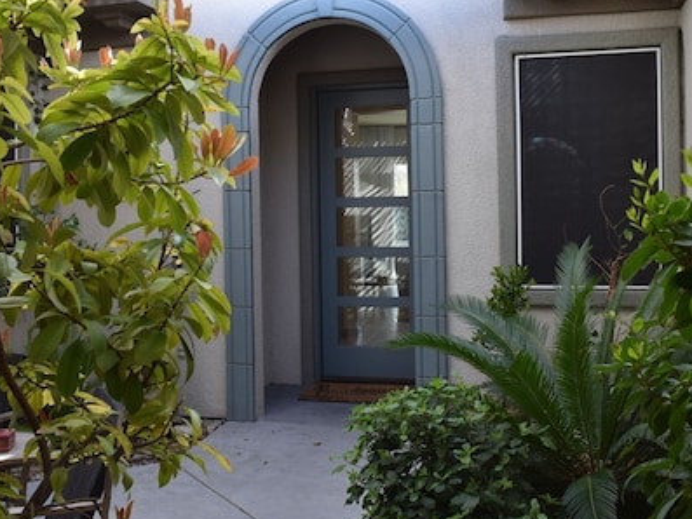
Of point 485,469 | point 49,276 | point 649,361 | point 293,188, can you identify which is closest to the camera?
point 49,276

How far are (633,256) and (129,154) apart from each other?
34.3 inches

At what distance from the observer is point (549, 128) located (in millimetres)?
6377

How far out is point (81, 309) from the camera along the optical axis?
4.45 ft

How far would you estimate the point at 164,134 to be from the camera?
1.30 metres

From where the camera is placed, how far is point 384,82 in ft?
25.3

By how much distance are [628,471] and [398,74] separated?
4.64 meters

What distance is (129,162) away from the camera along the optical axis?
139 cm

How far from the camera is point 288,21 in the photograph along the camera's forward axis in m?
6.74

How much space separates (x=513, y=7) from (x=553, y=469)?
3727 mm

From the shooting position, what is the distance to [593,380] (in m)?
3.94

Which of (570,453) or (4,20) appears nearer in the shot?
(4,20)

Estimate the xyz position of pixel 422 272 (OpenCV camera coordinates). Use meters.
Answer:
(0.58, 0.10, 6.68)

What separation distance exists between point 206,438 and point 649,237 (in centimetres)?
564

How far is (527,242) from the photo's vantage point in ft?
21.2

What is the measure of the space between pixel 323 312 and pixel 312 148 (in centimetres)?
152

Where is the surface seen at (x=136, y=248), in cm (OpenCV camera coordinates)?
(-38, -2, 157)

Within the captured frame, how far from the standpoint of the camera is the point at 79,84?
4.87 ft

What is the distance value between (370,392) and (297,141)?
2.36 m

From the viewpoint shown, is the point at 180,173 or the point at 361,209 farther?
the point at 361,209

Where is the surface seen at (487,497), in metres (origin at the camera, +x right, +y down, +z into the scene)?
(0.54, 0.91, 3.41)

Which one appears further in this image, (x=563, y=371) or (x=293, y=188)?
(x=293, y=188)

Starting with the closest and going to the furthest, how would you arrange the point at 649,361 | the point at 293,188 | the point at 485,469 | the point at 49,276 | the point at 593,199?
the point at 49,276, the point at 649,361, the point at 485,469, the point at 593,199, the point at 293,188
